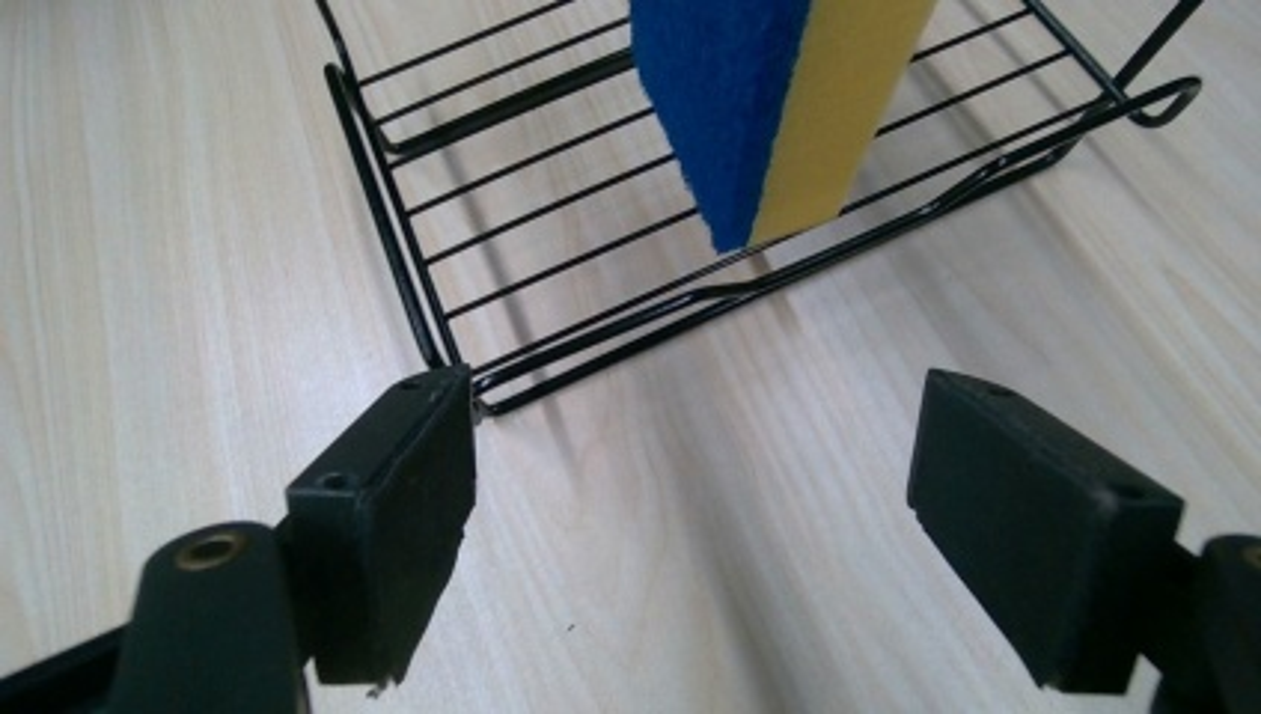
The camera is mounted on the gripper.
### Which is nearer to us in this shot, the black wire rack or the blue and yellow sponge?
blue and yellow sponge

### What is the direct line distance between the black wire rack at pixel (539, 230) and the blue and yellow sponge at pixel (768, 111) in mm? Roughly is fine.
113

